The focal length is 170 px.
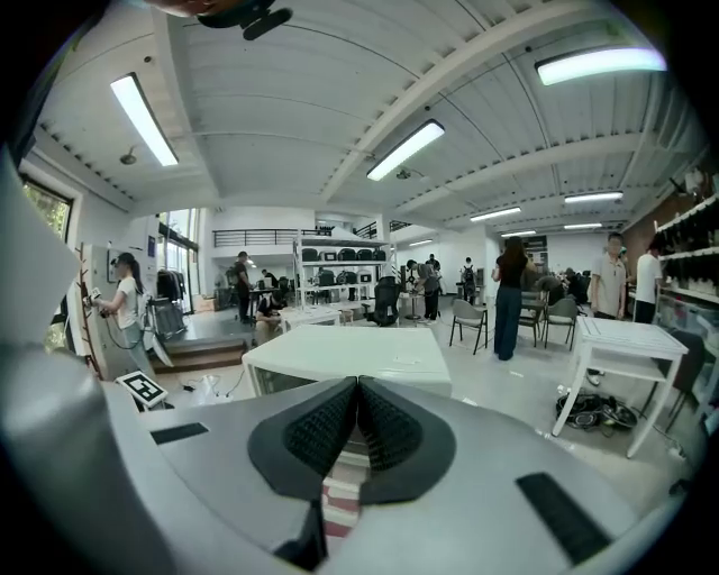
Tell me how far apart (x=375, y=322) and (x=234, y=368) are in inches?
93.43

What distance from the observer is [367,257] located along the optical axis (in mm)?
3236

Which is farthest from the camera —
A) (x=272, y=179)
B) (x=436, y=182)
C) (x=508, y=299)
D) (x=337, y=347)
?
(x=436, y=182)

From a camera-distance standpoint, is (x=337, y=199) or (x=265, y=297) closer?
(x=265, y=297)

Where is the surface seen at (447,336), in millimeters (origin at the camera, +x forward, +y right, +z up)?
(2948, 1666, -852)

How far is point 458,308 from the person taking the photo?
2212 millimetres

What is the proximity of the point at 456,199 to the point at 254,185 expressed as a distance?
4188 millimetres

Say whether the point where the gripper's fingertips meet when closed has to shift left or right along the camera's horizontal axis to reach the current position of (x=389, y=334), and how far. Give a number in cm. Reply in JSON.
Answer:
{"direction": "right", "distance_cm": 9.1}

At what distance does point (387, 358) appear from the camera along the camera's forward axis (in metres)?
0.331

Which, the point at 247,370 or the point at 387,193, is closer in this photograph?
the point at 247,370

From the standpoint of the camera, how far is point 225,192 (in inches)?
86.85

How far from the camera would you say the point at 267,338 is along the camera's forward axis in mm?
2640

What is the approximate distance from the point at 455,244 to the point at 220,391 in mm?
6472

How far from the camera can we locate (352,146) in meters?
1.826

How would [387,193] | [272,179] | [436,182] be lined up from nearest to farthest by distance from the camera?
[272,179] < [436,182] < [387,193]

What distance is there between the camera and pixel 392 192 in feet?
10.541

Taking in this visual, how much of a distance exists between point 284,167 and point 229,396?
3102 millimetres

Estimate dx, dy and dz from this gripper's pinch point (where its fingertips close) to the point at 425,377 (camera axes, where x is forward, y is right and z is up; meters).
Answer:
(0.140, 0.113, -0.087)

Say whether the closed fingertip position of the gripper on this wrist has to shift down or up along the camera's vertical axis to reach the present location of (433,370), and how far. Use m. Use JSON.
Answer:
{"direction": "down", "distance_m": 0.085}

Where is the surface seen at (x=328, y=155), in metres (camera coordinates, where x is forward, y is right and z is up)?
(1.973, -0.443, 1.915)

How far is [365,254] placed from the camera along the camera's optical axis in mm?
3216

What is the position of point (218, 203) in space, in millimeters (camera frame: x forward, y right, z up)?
(2272, -2515, 1563)

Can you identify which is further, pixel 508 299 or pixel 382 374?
pixel 508 299

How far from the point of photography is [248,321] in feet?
11.119

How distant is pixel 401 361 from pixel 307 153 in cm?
267.4

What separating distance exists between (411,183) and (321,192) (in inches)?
69.67

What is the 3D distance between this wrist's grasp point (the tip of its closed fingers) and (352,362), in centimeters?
23.7
